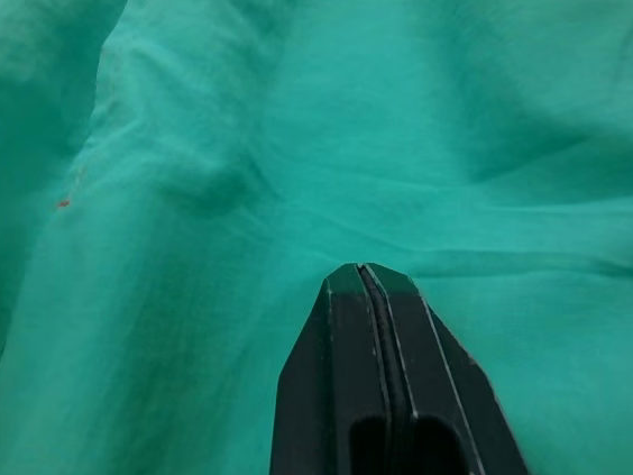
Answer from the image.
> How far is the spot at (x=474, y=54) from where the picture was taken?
Roughly 0.113 meters.
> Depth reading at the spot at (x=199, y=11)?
Roughly 0.120 meters.
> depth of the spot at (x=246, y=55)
Roughly 0.122 meters.
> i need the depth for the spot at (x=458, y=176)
Roughly 0.107 meters.
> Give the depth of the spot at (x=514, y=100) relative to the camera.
Roughly 0.104 meters.
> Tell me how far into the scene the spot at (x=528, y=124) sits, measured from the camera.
Roughly 0.102 meters.
